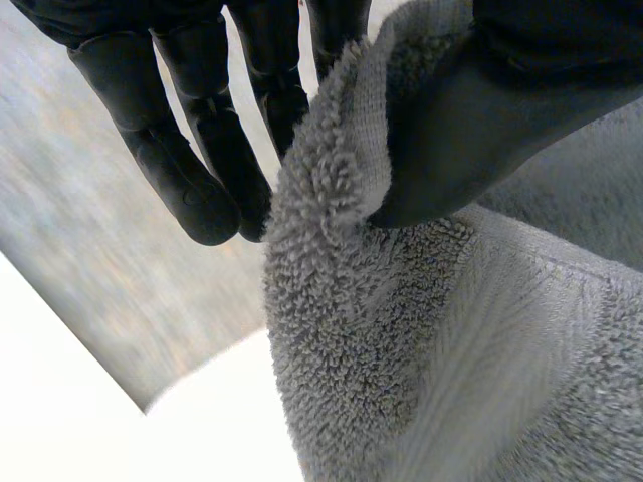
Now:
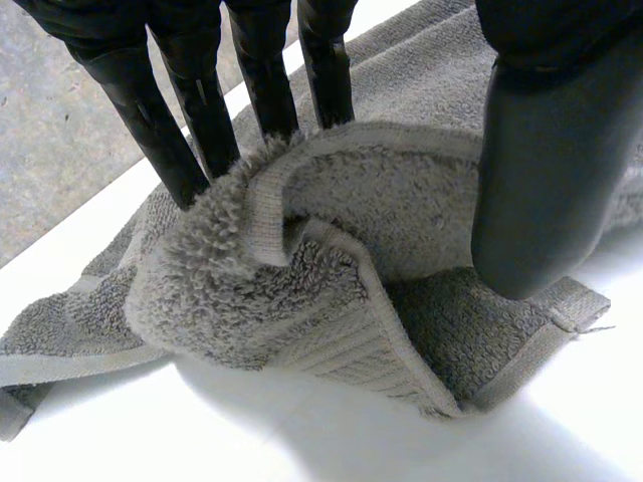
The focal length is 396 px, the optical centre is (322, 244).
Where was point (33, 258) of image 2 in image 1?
[255, 357]
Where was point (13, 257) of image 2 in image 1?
[233, 346]
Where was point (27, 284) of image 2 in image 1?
[258, 389]
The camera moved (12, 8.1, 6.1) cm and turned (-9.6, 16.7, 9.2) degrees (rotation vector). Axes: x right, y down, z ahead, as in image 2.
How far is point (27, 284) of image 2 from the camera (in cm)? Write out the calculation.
Same point in image 1: (258, 389)
Lens distortion: small
Corrected for the turn = (258, 389) rotated by (9.6, -16.7, -9.2) degrees = (158, 344)
Parallax in x = 158 - 27 = 131 px
Pixels from centre = 158 - 322 = -164 px
Depth = (focal length * move right - pixels from centre * move ahead) / parallax = (396 * 12 - (-164) * 6.1) / 131 = (4752 - (-1000.4)) / 131 = 5752.4 / 131 = 43.9 cm
